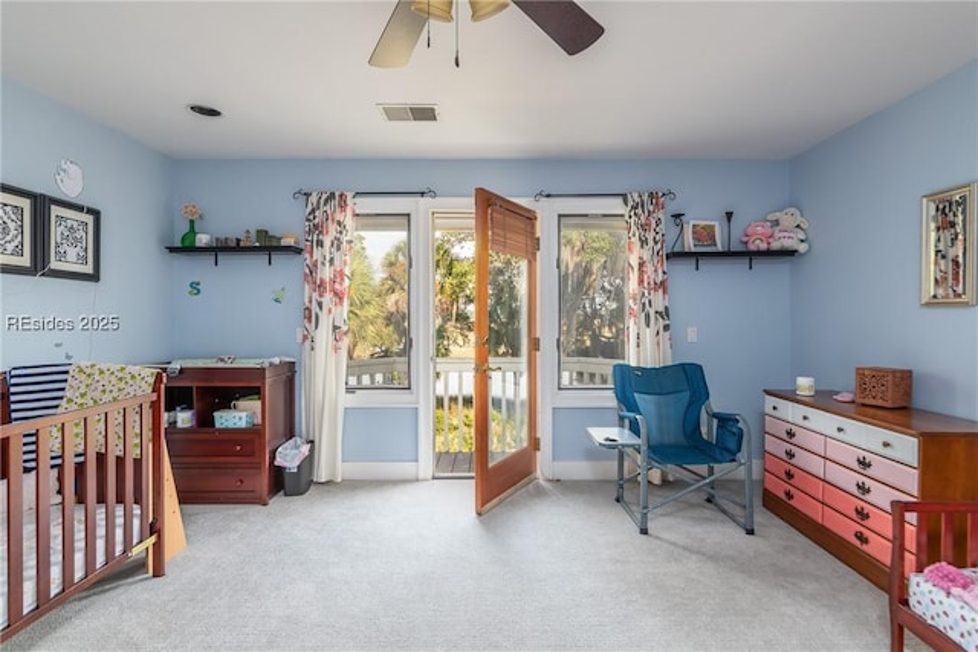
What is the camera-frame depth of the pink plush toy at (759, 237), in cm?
350.0
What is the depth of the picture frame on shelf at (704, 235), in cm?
358.8
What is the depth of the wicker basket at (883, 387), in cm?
248.6
